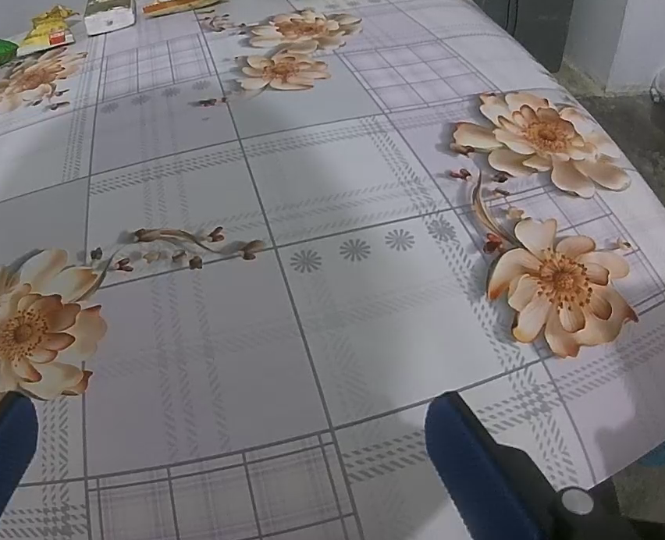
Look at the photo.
Prompt: Compute the depth of the spot at x=125, y=133 in camera coordinates. Use centimetres. Roughly is fine. Tell me briefly.
Response: The estimated depth of the spot at x=125, y=133 from the camera is 30 centimeters.

Prompt: Give me the difference in range between the spot at x=517, y=133 and the spot at x=533, y=476, the first being farther. Use centimetres. Roughly is fine. Tell me briefly.
Response: Relative to the spot at x=533, y=476, the spot at x=517, y=133 is further back by 22 centimeters.

Prompt: From where this photo was taken, how far away is the spot at x=513, y=496? Use centimetres. Roughly is fine. Tell me briefly.
Response: Seen from the camera, the spot at x=513, y=496 lies at a depth of 7 centimeters.

Prompt: Need depth of the spot at x=172, y=367 from the camera. Use centimetres. Roughly is fine. Tell me briefly.
Response: The distance between the lens and the spot at x=172, y=367 is 19 centimeters.

Prompt: what is distance of the spot at x=449, y=8 to the camera
Use centimetres. Roughly is fine. Tell me briefly.
Response: The z-distance from the camera to the spot at x=449, y=8 is 44 centimeters.

Prompt: For this image, determine the depth of the spot at x=174, y=342. Use centimetres. Roughly is fine. Tell me briefly.
Response: The spot at x=174, y=342 sits 20 centimeters from the camera.

